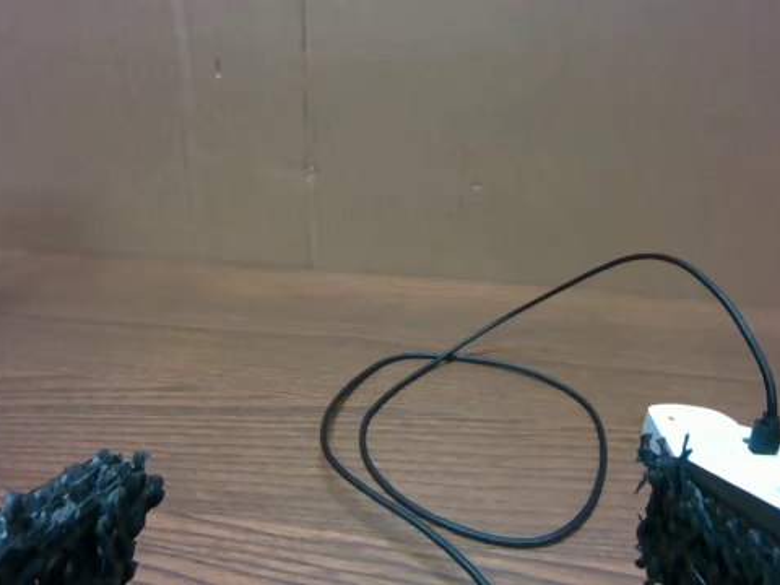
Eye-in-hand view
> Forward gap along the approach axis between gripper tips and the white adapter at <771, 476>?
About 13.9 cm
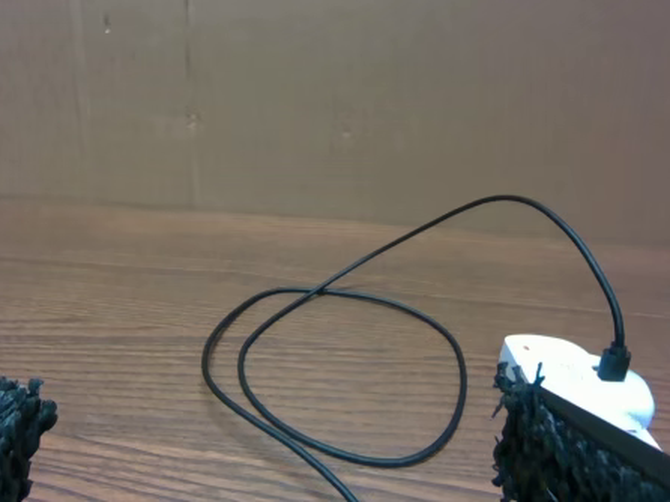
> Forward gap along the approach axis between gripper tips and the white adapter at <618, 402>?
About 13.9 cm
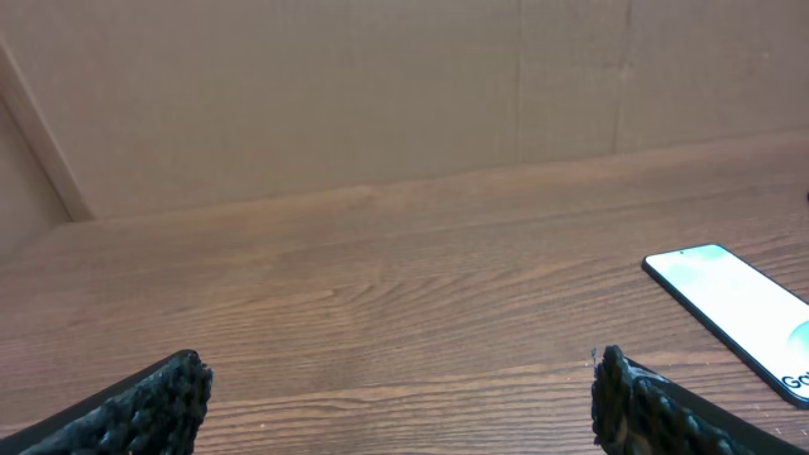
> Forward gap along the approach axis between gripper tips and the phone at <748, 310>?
About 17.8 cm
